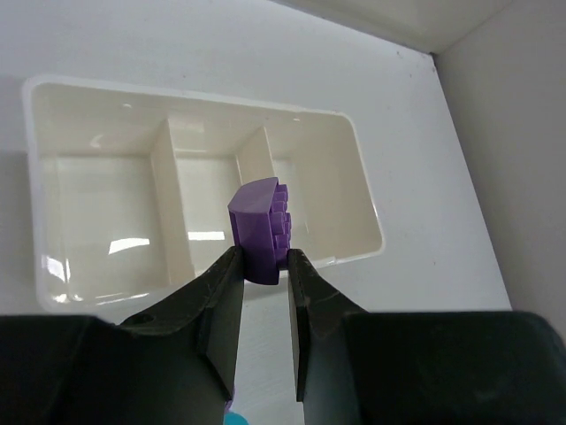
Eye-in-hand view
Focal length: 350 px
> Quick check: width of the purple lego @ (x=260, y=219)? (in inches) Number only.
0.9
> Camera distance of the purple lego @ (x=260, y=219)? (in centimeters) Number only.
13.7
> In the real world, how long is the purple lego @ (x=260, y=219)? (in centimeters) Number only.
4.9
